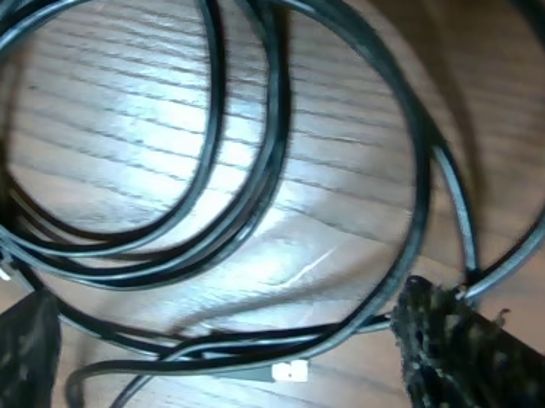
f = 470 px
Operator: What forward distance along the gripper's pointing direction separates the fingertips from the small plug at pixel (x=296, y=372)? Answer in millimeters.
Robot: 62
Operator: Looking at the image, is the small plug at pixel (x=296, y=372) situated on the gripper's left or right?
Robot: right
